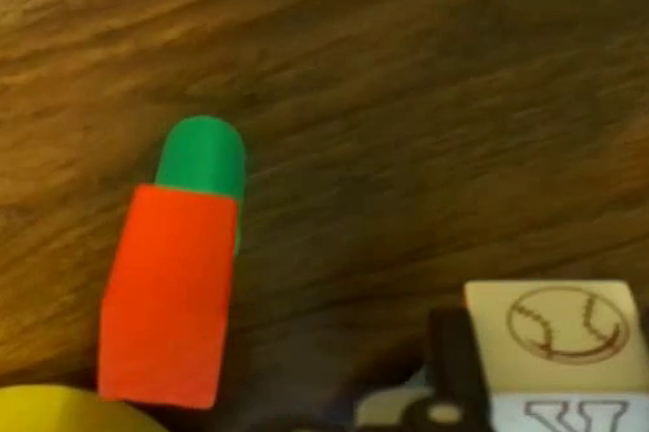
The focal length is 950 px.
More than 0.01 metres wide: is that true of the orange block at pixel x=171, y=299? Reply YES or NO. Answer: YES
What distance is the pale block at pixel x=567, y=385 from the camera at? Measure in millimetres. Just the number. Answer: 152
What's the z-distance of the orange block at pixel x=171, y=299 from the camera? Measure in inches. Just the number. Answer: 9.1
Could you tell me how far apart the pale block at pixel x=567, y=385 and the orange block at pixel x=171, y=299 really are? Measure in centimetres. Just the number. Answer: 11.2
